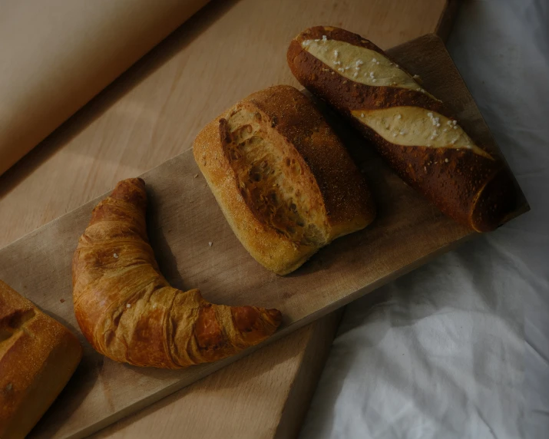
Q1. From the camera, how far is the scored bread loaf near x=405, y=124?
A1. 55.4 cm

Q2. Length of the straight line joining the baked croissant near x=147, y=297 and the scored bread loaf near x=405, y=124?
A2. 21.6 cm

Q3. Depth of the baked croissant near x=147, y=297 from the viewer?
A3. 56.2 cm

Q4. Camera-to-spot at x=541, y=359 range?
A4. 57.7 cm

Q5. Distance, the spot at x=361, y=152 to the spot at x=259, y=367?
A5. 17.5 cm

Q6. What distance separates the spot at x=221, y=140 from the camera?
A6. 58.2 cm

